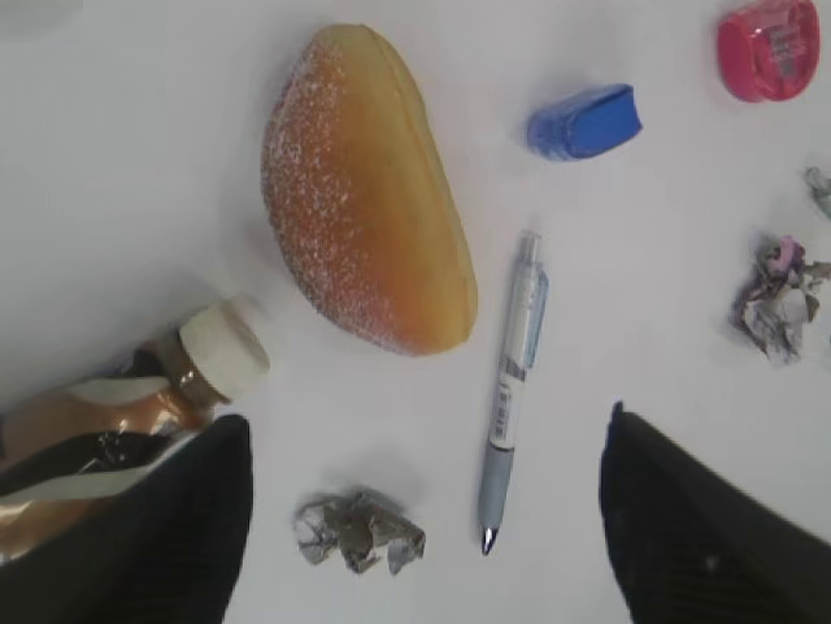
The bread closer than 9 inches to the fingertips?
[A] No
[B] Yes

B

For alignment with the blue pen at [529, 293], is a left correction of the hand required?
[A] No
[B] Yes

A

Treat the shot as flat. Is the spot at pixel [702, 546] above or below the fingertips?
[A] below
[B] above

A

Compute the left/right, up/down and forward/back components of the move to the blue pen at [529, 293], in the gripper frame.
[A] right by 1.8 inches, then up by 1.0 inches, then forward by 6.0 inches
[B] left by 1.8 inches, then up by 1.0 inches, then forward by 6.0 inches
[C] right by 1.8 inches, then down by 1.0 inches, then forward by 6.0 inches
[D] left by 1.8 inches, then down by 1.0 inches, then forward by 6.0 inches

C

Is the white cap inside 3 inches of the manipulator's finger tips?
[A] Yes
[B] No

B

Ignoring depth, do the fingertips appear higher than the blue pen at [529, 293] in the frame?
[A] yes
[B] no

B

